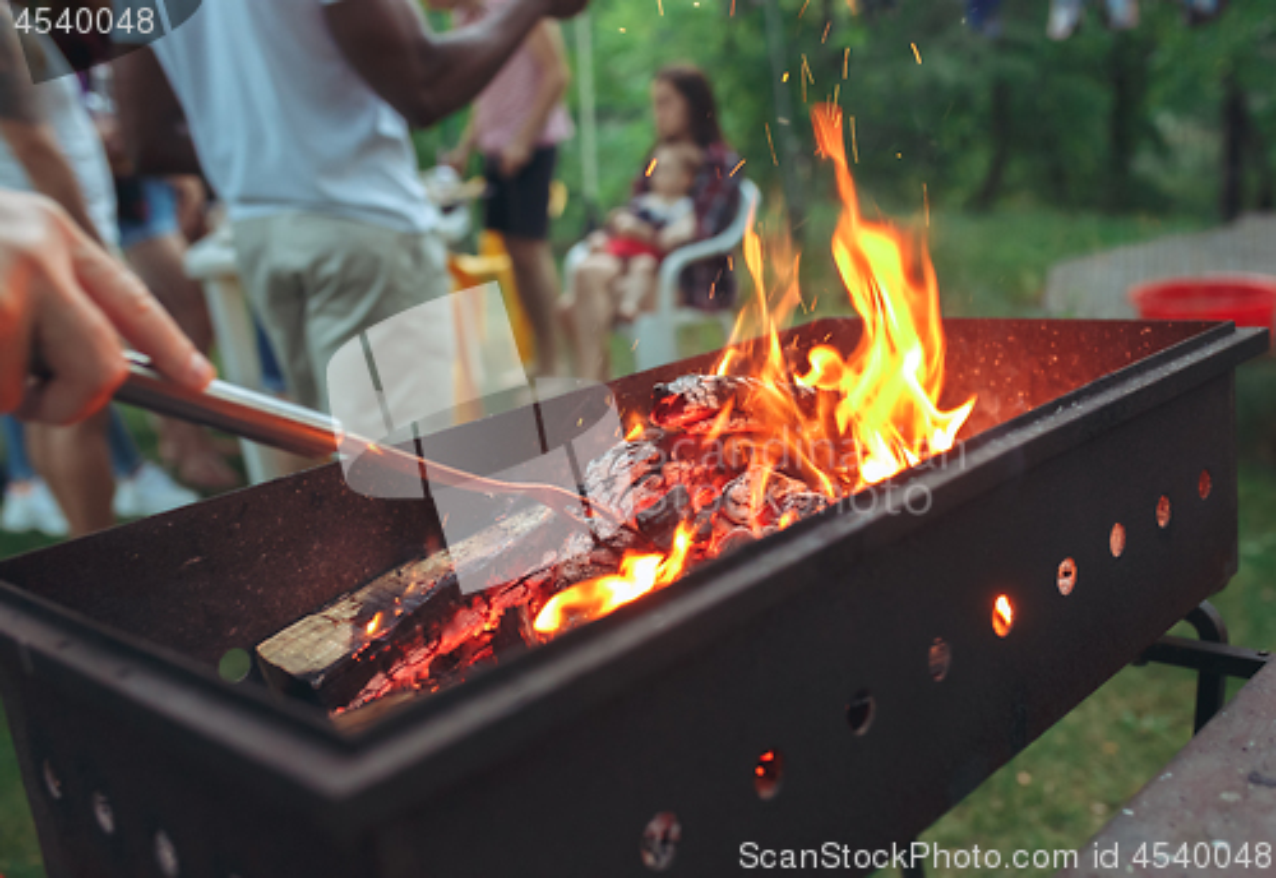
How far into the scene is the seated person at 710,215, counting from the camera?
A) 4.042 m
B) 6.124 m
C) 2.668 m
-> A
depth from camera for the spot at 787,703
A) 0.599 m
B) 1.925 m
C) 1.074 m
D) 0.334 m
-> C
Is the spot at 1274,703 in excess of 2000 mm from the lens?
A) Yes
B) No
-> B
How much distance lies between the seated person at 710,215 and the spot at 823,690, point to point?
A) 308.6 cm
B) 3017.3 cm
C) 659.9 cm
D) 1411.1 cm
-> A
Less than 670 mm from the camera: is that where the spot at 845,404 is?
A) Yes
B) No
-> B
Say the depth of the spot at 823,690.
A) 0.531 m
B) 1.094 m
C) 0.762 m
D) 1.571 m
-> B
